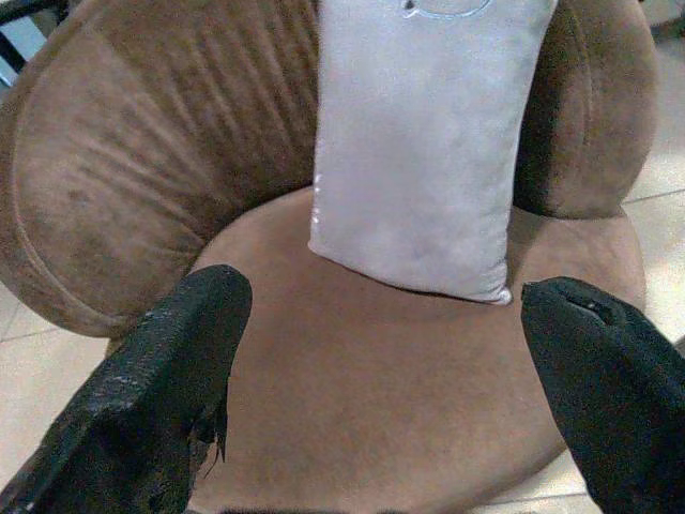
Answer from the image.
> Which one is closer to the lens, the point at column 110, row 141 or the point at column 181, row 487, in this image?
The point at column 181, row 487 is closest.
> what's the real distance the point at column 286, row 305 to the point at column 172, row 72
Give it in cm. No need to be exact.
About 38 cm, straight-line.
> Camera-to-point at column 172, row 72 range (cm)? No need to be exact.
Its depth is about 63 cm.
